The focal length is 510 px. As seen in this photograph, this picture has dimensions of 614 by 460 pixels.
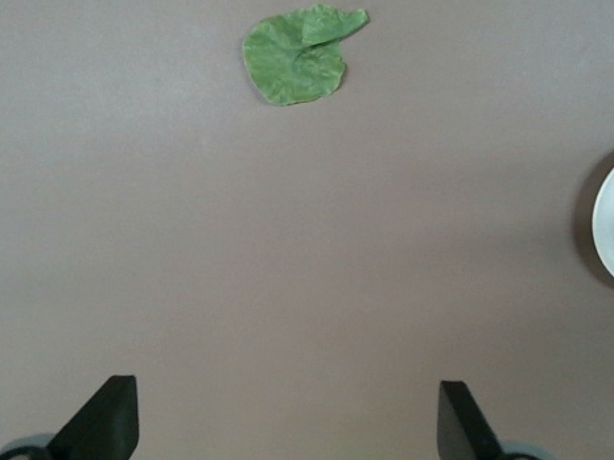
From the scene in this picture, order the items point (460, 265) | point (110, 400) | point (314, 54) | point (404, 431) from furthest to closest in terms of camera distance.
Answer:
1. point (404, 431)
2. point (460, 265)
3. point (314, 54)
4. point (110, 400)

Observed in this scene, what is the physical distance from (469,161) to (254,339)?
34.8 centimetres

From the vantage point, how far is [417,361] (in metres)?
0.659

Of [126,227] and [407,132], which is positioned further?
[126,227]

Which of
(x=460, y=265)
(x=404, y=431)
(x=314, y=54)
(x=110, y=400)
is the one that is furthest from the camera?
(x=404, y=431)

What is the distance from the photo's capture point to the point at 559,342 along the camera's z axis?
0.642m

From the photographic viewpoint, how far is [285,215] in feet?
2.052

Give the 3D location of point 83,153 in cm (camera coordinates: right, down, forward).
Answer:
(-27.0, -9.3, 62.3)

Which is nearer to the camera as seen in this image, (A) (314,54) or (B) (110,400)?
(B) (110,400)

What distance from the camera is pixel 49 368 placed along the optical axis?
69.2cm

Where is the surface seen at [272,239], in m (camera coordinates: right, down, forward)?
(-0.042, 0.011, 0.634)

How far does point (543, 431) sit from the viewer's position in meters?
0.671

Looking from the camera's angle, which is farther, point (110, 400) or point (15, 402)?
point (15, 402)

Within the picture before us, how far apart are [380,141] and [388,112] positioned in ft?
0.114

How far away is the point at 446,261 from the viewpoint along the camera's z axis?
627 millimetres

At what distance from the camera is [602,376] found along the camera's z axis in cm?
64.9

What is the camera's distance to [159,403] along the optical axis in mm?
694

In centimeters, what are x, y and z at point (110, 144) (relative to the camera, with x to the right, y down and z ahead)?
(-23.7, -10.4, 61.8)

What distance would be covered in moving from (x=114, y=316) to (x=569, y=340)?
0.583 m

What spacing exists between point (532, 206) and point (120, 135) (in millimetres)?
502

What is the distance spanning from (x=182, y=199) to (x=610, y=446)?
642mm

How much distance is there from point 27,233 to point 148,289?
0.548 ft

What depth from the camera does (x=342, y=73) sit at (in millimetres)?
579
